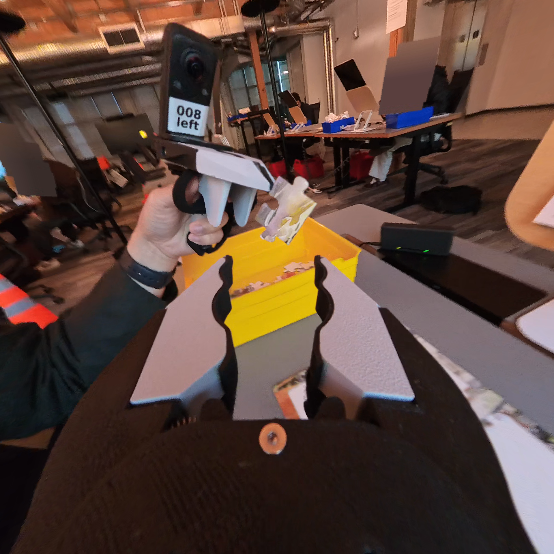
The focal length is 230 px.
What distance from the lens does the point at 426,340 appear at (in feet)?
1.059

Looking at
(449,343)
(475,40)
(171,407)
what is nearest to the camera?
(171,407)

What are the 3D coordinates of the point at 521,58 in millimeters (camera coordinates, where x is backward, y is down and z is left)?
(-4668, -4395, -4917)

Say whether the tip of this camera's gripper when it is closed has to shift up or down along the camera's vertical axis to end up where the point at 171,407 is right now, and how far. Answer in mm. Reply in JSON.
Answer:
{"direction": "down", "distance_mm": 47}

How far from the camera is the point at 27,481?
268 millimetres

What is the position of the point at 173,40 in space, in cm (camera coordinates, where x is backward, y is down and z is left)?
(-19.1, -19.4, 8.5)

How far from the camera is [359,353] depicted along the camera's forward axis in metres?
0.074

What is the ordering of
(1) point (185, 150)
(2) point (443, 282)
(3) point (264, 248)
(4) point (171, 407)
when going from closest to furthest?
(4) point (171, 407), (1) point (185, 150), (2) point (443, 282), (3) point (264, 248)

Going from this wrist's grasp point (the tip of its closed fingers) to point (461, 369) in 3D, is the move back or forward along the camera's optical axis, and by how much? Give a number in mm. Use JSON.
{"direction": "forward", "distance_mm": 129}

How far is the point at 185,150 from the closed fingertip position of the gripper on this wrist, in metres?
0.108

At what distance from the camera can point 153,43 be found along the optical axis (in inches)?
173.59

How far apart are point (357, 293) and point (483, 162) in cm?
411.4

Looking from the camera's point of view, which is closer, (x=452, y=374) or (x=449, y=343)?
(x=452, y=374)

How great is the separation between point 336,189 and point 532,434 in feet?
10.641

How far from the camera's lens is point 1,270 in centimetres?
181.9

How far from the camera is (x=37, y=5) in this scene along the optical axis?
12.177 ft

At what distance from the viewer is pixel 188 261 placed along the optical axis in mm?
472

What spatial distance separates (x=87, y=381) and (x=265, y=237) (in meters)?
0.322

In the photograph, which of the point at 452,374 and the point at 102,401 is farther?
the point at 452,374

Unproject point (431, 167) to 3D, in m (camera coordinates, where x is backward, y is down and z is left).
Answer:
(-2.648, -1.248, -1.764)

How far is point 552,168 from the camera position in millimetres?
243

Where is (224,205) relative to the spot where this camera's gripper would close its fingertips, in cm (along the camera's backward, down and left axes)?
(-3.4, -4.4, 4.1)

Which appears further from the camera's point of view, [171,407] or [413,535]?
[171,407]

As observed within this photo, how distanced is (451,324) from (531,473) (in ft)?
0.564

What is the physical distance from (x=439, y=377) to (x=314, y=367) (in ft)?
0.117

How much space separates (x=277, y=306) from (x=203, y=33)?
6.850 m

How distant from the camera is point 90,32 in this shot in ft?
13.613
